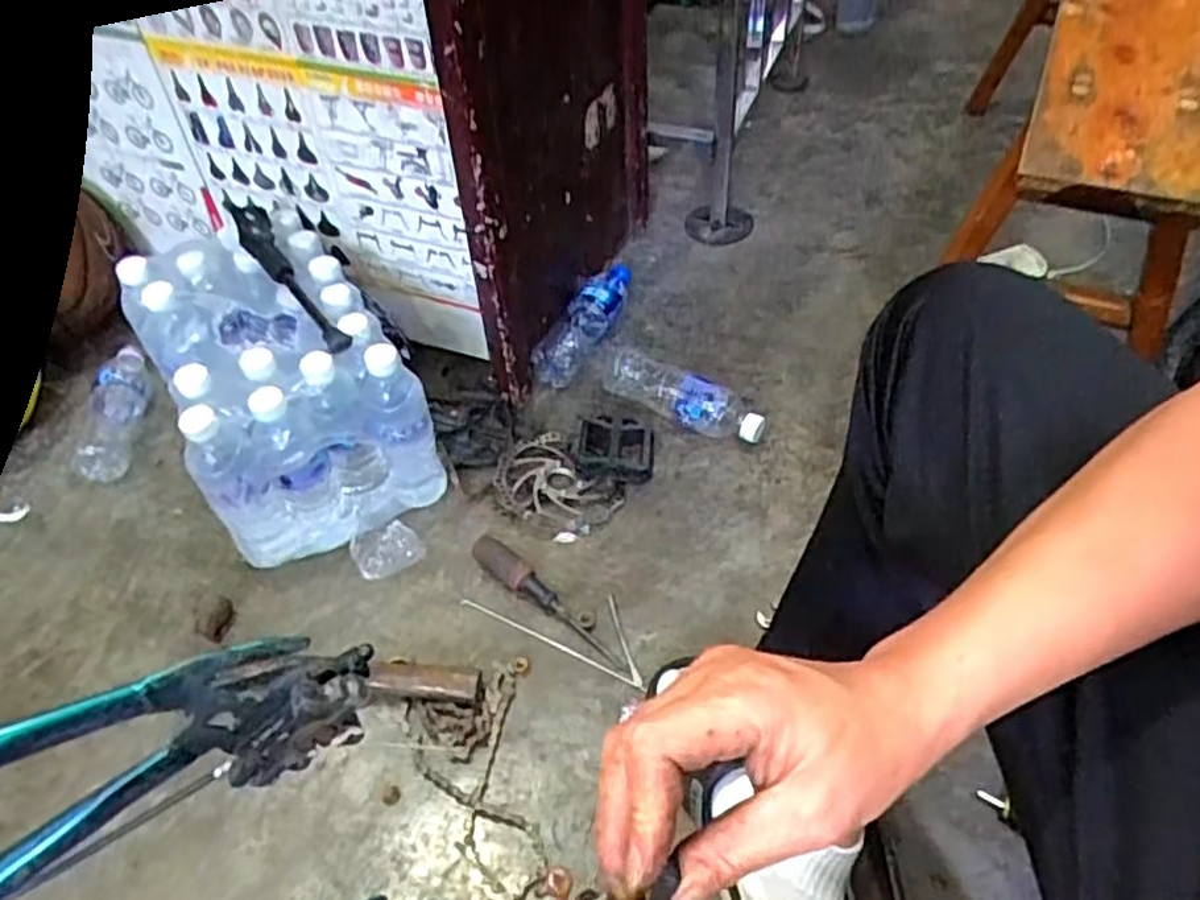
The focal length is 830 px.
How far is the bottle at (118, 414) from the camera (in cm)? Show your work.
Edges: (135, 346), (96, 482)
True size across the view ≈ 17.8 cm
Size in the image = √((135 − 96)² + (482 − 346)²) = 141 px
Distance from the camera = focal length × true size ÷ size in the image = 830 × 17.8 ÷ 141 = 104.8 cm
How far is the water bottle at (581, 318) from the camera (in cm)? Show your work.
Edges: (627, 266), (541, 385)
True size across the view ≈ 20.1 cm
Size in the image = √((627 − 541)² + (385 − 266)²) = 147 px
Distance from the camera = focal length × true size ÷ size in the image = 830 × 20.1 ÷ 147 = 113.5 cm
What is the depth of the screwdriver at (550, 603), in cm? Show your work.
Edges: (472, 547), (618, 660)
True size across the view ≈ 19.3 cm
Size in the image = √((618 − 472)² + (660 − 547)²) = 185 px
Distance from the camera = focal length × true size ÷ size in the image = 830 × 19.3 ÷ 185 = 86.6 cm
